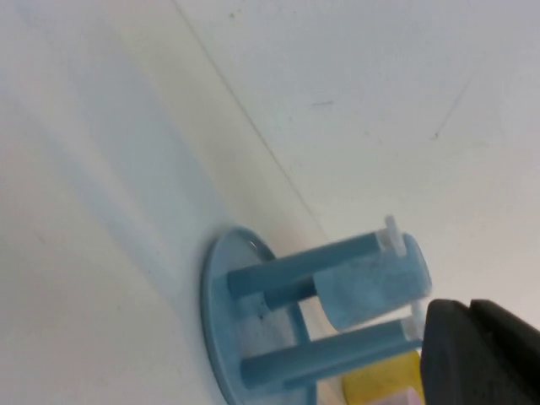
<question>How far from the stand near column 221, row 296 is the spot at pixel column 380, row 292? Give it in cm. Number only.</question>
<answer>12.9</answer>
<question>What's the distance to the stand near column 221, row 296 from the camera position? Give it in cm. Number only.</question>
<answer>40.4</answer>
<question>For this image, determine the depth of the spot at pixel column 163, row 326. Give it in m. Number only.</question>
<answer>0.329</answer>
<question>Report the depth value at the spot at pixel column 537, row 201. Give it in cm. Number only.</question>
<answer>72.7</answer>
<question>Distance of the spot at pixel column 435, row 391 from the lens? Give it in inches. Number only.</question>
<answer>4.1</answer>
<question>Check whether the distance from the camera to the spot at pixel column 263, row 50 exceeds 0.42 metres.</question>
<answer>yep</answer>
